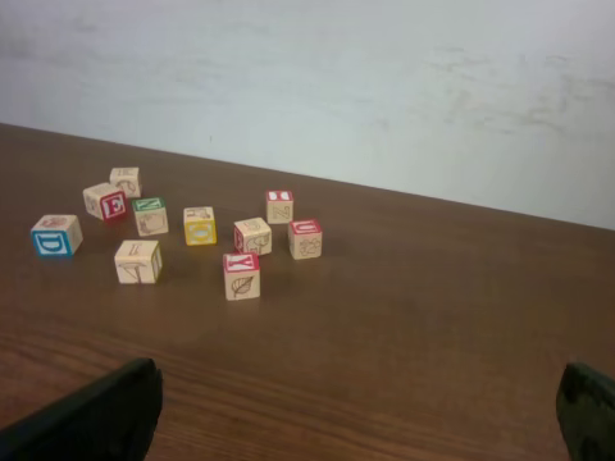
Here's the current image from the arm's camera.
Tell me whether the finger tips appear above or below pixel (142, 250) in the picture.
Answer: below
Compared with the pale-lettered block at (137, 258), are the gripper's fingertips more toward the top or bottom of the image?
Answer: bottom
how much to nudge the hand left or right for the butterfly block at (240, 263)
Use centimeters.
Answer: 10.7 centimeters to the left
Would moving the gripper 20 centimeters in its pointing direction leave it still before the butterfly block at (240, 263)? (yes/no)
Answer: yes
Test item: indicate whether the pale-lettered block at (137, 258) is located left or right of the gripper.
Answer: left
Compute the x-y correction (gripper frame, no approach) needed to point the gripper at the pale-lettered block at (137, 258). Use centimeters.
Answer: 19.7 centimeters to the left, then 10.5 centimeters down
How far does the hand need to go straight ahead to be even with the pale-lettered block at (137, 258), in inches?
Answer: approx. 9.8 inches
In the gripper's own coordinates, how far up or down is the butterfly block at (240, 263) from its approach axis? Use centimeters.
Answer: 11.2 centimeters down
